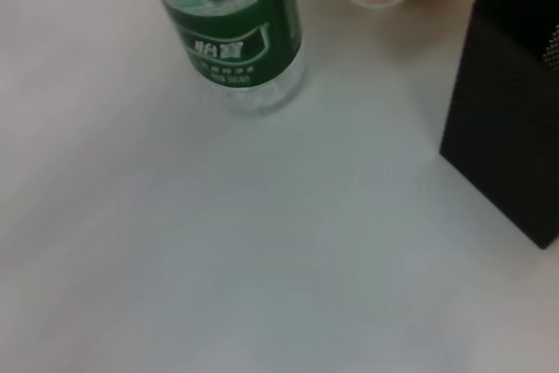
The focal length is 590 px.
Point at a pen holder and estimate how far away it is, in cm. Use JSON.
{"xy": [539, 127], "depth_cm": 21.7}
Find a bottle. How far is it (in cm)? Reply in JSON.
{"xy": [235, 43], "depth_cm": 26.3}
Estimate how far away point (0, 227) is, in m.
0.315
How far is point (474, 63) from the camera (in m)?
0.222
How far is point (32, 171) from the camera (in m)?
0.324
